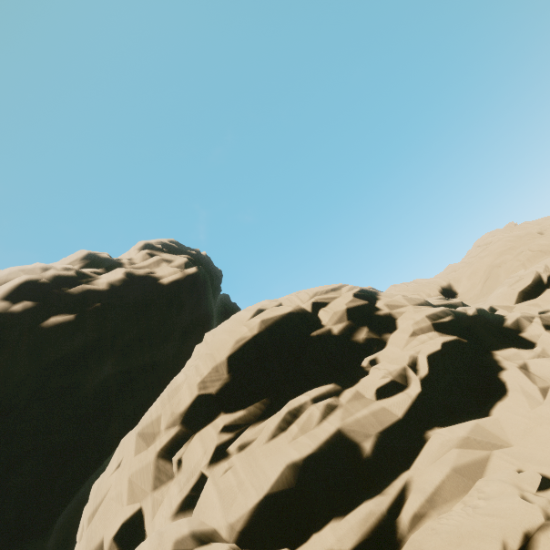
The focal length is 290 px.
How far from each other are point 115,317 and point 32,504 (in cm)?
1317

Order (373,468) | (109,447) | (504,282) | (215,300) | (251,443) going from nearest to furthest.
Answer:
(373,468) < (251,443) < (504,282) < (109,447) < (215,300)

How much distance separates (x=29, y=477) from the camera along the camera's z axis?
58.1ft

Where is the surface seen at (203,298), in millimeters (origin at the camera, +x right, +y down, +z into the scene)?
(-8333, 2813, 33922)

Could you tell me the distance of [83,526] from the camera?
36.4 feet

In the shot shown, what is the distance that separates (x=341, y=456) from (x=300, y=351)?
493cm

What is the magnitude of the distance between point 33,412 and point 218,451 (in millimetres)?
17938

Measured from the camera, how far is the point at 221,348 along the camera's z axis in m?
12.9

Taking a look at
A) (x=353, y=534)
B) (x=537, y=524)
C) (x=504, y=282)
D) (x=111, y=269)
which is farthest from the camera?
(x=111, y=269)

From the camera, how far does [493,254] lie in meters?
28.9

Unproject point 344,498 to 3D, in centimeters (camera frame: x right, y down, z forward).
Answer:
(202, 650, 832)

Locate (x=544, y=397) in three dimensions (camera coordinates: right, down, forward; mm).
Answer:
(10243, 4680, 10969)

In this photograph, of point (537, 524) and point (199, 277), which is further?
point (199, 277)

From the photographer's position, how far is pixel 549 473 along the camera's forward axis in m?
8.08

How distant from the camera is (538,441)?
368 inches

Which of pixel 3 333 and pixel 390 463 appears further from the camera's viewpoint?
pixel 3 333

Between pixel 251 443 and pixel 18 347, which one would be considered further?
pixel 18 347

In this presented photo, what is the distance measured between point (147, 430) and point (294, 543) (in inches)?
269

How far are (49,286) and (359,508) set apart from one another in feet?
96.7

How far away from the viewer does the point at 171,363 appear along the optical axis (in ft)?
90.6

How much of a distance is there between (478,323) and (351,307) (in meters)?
6.39

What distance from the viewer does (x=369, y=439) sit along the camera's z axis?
384 inches

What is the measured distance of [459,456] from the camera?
916cm
